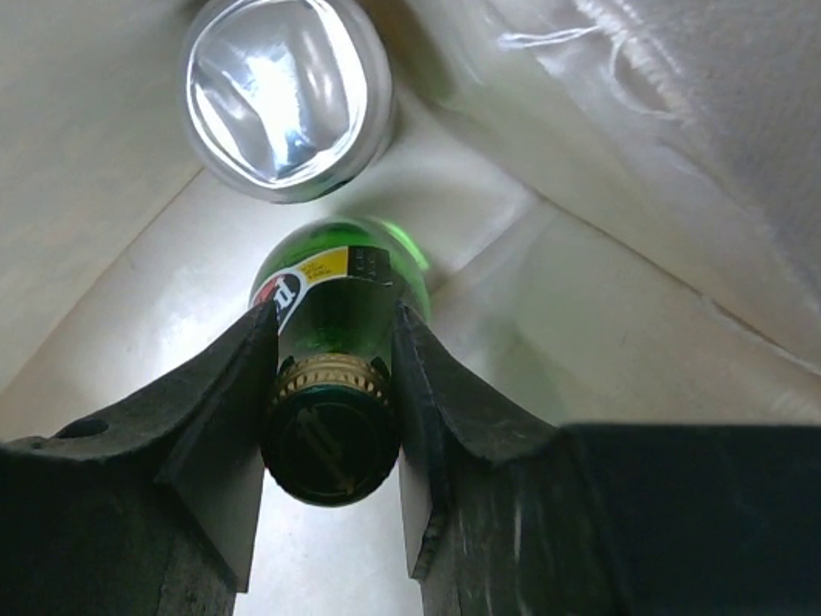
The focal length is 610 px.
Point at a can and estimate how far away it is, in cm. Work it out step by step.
Pixel: (288, 87)
Edge pixels: (184, 112), (386, 62)
Size in pixels = sqrt((386 - 184)^2 + (112 - 62)^2) = 208 px
True size: about 5.1 cm
Depth = focal length * true size / size in pixels = 610 * 5.1 / 208 = 15.0 cm
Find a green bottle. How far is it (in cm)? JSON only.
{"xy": [344, 288], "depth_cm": 15.4}
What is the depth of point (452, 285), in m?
0.293
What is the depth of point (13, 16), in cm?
10.8
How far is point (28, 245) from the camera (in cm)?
21.4
